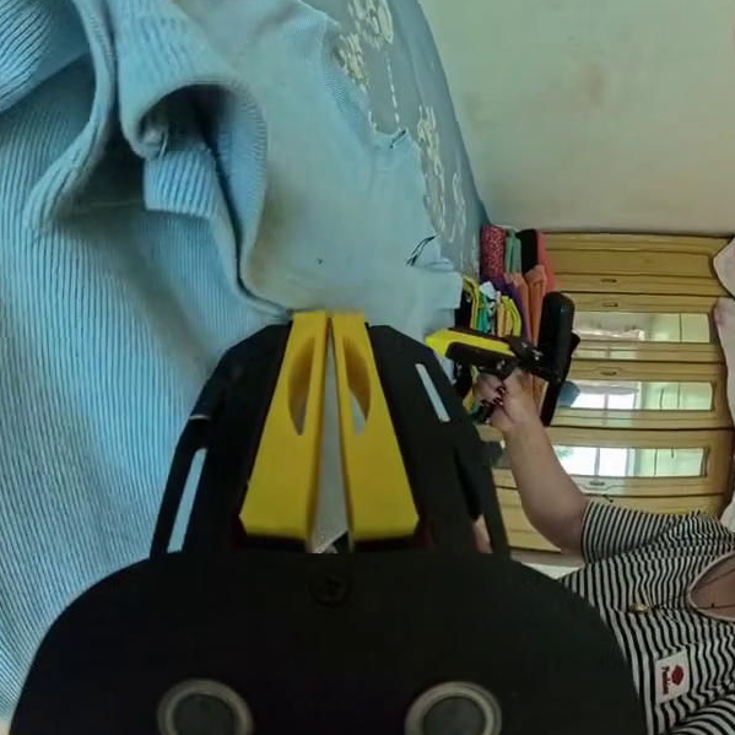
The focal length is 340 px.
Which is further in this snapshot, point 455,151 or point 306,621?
point 455,151

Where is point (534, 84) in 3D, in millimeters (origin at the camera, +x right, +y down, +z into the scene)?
(583, -895, 813)

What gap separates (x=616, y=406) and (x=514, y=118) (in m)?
1.643

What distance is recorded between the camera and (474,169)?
4.554ft

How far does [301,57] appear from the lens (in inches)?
7.70

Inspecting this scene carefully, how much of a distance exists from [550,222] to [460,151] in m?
1.033

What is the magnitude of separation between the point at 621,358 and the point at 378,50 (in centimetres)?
204.8

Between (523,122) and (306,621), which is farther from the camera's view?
(523,122)

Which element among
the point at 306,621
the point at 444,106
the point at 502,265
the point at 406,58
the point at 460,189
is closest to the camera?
the point at 306,621

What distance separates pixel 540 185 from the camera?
143.4 centimetres

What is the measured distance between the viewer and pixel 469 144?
3.961 feet

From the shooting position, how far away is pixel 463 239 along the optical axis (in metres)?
1.102

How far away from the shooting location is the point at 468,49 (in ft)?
2.367

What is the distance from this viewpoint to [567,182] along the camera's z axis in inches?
53.38

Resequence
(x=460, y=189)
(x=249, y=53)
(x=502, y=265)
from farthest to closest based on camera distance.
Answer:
1. (x=502, y=265)
2. (x=460, y=189)
3. (x=249, y=53)

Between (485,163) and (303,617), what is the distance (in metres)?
1.685

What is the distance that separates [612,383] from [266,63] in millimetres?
2222

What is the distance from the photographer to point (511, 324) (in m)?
0.899

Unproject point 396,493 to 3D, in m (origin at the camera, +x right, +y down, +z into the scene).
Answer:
(0.007, 0.027, 0.072)

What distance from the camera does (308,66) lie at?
205 millimetres

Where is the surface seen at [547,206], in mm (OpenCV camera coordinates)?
(1015, -844, 1626)

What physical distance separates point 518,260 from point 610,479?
4.585 ft

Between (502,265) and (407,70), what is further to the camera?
(502,265)
